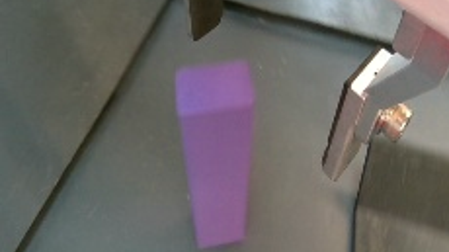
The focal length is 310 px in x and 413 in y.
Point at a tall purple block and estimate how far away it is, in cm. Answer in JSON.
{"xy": [215, 104], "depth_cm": 12.9}
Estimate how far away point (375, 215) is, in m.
0.212
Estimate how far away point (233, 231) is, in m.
0.198
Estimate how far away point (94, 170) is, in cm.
22.9
